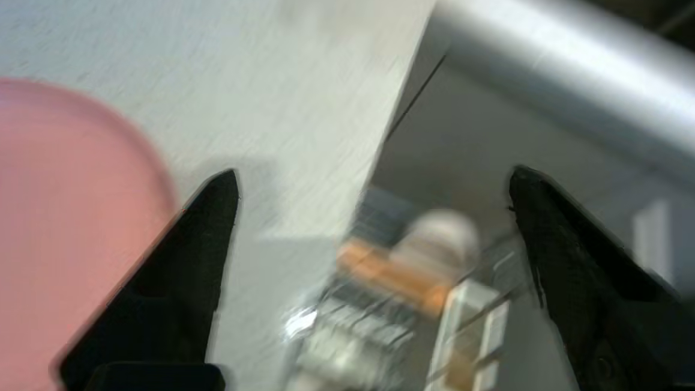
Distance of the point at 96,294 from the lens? The depth is 0.226 m.
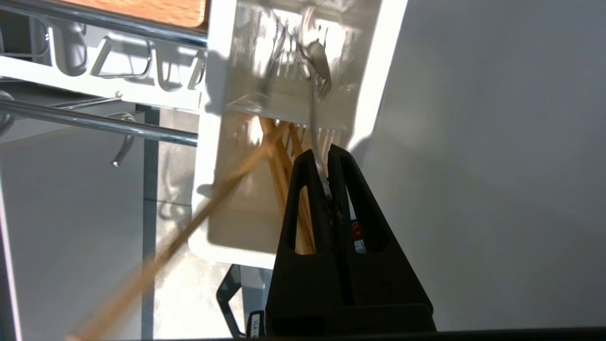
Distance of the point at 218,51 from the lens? The depth is 0.144 m.
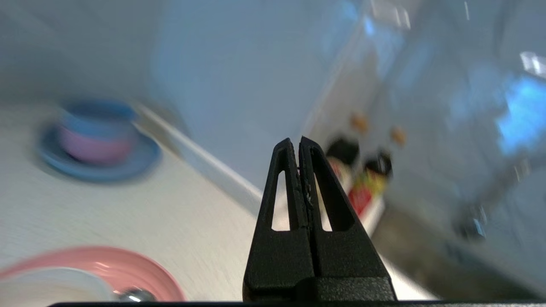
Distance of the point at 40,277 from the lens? The depth is 0.279 m.
